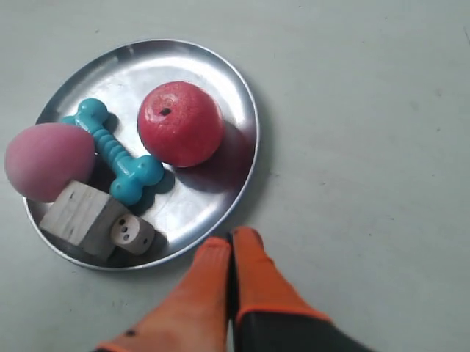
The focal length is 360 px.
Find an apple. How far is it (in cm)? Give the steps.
Pixel: (180, 121)
Edges: (144, 99), (215, 149)
Size in pixels = √((215 − 144)² + (149 − 99)²) = 87 px
Physical size ≈ 8.2 cm
Distance from the camera = focal length × physical size ÷ size in pixels = 360 × 8.2 ÷ 87 = 33.9 cm
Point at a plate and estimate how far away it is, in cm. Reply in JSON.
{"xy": [193, 199], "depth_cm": 36.3}
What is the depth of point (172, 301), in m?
0.075
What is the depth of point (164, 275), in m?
0.338
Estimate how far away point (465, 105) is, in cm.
34.3
